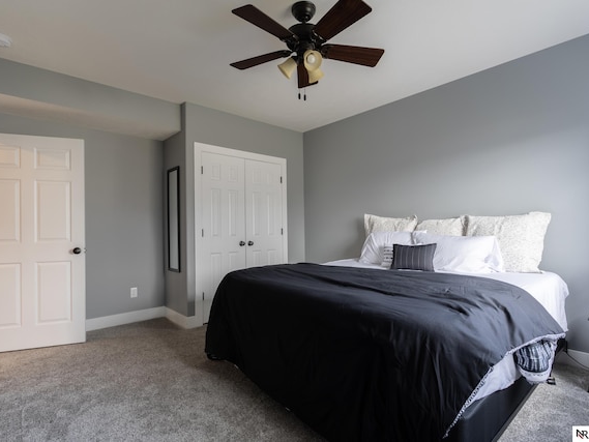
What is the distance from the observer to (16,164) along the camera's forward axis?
306 centimetres

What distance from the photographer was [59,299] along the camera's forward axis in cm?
318

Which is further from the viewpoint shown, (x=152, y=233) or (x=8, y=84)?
(x=152, y=233)

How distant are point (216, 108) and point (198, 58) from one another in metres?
1.14

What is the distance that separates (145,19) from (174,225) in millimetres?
2263

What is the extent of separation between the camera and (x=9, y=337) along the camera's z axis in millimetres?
2995

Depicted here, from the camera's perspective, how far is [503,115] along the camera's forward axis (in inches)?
112

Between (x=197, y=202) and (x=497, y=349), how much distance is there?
3245 mm

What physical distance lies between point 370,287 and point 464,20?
6.60ft

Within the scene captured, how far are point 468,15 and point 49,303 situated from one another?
4330 millimetres

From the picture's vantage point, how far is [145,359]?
9.06ft

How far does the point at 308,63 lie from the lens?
2.11m

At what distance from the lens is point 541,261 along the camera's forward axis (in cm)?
264

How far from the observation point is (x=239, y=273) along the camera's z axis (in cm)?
250

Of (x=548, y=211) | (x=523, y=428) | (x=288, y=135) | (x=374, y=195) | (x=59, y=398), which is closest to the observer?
(x=523, y=428)

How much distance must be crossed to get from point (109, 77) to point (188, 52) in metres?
1.00

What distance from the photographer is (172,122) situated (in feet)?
12.2

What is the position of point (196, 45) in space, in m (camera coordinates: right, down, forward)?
(-0.78, -1.41, 2.56)

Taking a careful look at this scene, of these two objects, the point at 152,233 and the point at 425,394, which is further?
the point at 152,233

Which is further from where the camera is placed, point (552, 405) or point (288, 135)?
point (288, 135)

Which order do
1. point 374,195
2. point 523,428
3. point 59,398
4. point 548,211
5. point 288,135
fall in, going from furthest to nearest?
point 288,135
point 374,195
point 548,211
point 59,398
point 523,428

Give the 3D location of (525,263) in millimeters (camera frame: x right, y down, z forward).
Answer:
(1829, 335, 2472)

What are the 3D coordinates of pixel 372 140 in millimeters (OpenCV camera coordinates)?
(973, -1009, 3949)
